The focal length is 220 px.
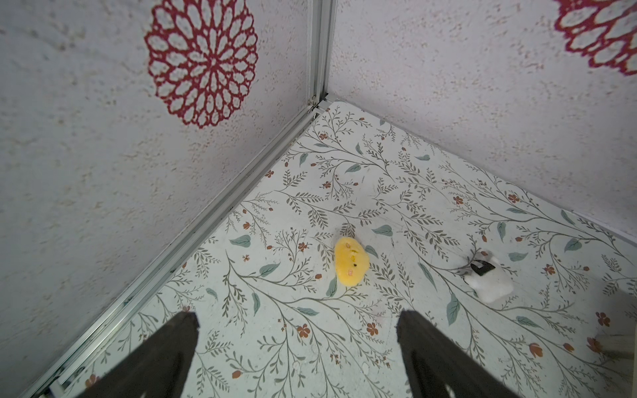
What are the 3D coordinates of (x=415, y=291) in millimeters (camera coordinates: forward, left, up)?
(310, -157, -124)

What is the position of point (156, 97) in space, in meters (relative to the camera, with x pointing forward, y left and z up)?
(0.262, 0.172, 0.110)

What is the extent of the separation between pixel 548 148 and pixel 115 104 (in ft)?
1.98

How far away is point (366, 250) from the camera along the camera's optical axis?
33.9cm

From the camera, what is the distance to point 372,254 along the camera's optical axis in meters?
0.34

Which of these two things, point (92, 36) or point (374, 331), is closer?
point (92, 36)

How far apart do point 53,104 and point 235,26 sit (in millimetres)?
218

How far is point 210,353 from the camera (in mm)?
279

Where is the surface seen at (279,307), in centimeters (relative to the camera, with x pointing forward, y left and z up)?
(30.3, 3.3, -14.1)

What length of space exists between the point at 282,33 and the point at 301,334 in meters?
0.44

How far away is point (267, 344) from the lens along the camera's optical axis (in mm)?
283

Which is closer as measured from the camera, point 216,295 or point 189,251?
point 216,295

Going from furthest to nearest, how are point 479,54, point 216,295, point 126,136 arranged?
1. point 479,54
2. point 216,295
3. point 126,136

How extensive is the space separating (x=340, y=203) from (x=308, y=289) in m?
0.14

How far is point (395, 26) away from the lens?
376 millimetres

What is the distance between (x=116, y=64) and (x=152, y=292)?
28.1cm

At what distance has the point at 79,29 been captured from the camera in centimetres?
18.6

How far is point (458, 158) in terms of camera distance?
0.42 meters

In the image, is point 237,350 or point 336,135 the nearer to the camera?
point 237,350

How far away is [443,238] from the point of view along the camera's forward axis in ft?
1.13

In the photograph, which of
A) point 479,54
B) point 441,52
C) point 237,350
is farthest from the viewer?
point 441,52

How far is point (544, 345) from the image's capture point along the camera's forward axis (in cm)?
27.9

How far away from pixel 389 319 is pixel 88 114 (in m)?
0.40
